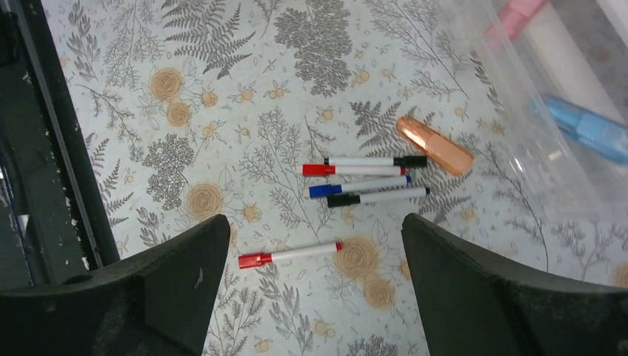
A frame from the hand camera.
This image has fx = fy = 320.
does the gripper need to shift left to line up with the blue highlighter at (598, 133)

nope

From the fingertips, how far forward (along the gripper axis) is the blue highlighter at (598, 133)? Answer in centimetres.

It's 10 cm.

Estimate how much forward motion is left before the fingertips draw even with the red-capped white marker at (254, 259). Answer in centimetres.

Roughly 6 cm.

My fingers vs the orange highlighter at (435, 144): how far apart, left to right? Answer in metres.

It comes to 0.12 m right.

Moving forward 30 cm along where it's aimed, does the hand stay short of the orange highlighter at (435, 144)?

nope

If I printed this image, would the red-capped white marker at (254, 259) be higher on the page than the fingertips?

Nope.

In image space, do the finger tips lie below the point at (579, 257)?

Nope.

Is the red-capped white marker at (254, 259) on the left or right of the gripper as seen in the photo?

Left!

